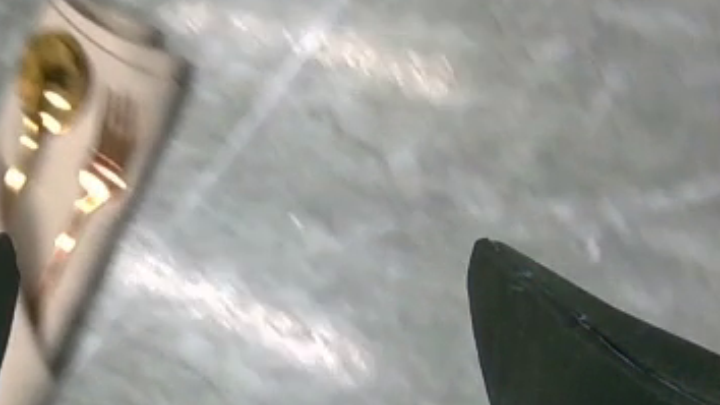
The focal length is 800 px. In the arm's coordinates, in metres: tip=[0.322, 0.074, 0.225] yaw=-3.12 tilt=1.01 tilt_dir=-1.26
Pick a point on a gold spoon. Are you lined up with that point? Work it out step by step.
Gold spoon: pixel (53, 82)
Spot straight below the gripper: (469, 237)
Offset right in the image ≈ -0.200 m
Offset up in the image ≈ 0.076 m
Image right, in the arm's axes = (cos(yaw), sin(yaw)) = (cos(-3.12), sin(-3.12)) = (-1.000, -0.022)
Image up, in the arm's axes = (-sin(yaw), cos(yaw)) = (0.022, -1.000)
Move = offset right · image right + offset up · image up = -0.200 · (-1.000, -0.022) + 0.076 · (0.022, -1.000) = (0.202, -0.072) m
Goal = tip + move = (0.322, 0.074) + (0.202, -0.072) = (0.524, 0.002) m
Distance to move = √(0.202² + (-0.072)²) = 0.214 m
Lined up (within 0.02 m)? 0.214 ≥ 0.02, so no
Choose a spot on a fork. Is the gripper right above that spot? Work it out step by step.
Fork: pixel (102, 180)
Spot straight below the gripper: (469, 237)
Offset right in the image ≈ -0.178 m
Offset up in the image ≈ 0.027 m
Image right, in the arm's axes = (cos(yaw), sin(yaw)) = (cos(-3.12), sin(-3.12)) = (-1.000, -0.022)
Image up, in the arm's axes = (-sin(yaw), cos(yaw)) = (0.022, -1.000)
Move = offset right · image right + offset up · image up = -0.178 · (-1.000, -0.022) + 0.027 · (0.022, -1.000) = (0.179, -0.023) m
Goal = tip + move = (0.322, 0.074) + (0.179, -0.023) = (0.501, 0.051) m
Distance to move = √(0.179² + (-0.023)²) = 0.180 m
Lined up (within 0.02 m)? 0.180 ≥ 0.02, so no
